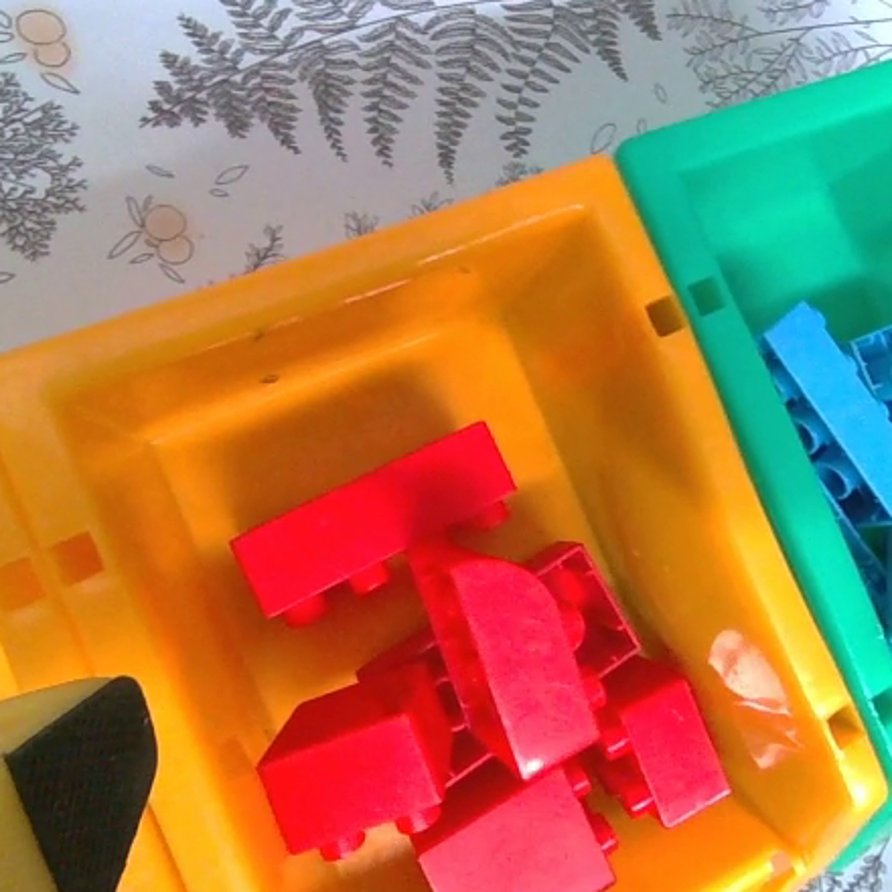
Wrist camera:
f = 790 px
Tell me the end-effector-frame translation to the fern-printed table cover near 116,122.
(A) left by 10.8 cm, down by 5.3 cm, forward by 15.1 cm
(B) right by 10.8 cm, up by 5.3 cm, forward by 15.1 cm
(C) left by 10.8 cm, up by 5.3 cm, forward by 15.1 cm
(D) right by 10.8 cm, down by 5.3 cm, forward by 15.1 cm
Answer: (C) left by 10.8 cm, up by 5.3 cm, forward by 15.1 cm
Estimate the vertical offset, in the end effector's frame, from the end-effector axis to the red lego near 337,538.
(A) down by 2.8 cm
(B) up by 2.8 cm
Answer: (A) down by 2.8 cm
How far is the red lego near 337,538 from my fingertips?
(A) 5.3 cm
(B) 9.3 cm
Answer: (B) 9.3 cm
